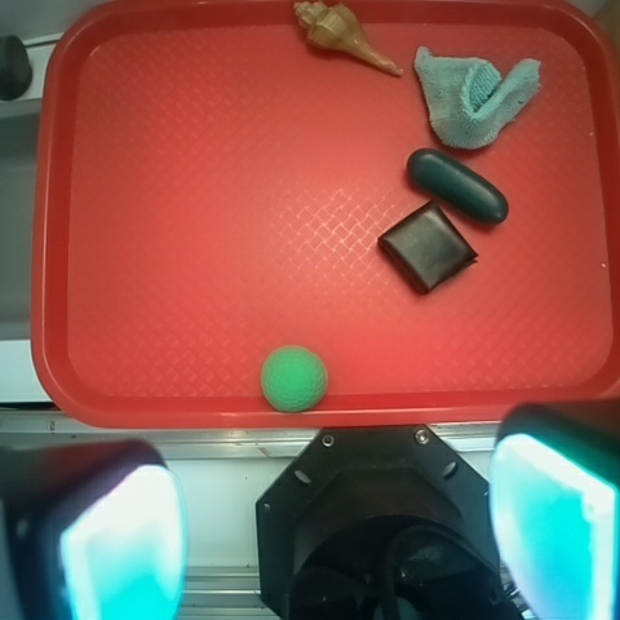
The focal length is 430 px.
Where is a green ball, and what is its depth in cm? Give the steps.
Location: (296, 379)
Opposite edges: (260, 379), (327, 379)
Size in pixels = 327 - 260 = 67 px
Physical size ≈ 4.0 cm
Depth = focal length × physical size / size in pixels = 430 × 4.0 / 67 = 25.7 cm
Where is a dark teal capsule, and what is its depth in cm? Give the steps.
Location: (457, 184)
Opposite edges: (410, 159), (506, 214)
Size in pixels = √((506 - 410)² + (214 - 159)²) = 111 px
Physical size ≈ 7.1 cm
Depth = focal length × physical size / size in pixels = 430 × 7.1 / 111 = 27.5 cm
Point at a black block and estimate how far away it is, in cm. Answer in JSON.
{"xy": [428, 247], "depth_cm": 26.8}
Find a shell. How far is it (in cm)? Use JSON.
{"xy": [345, 36], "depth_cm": 28.4}
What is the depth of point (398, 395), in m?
0.280
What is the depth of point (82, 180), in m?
0.288
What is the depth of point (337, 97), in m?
0.296
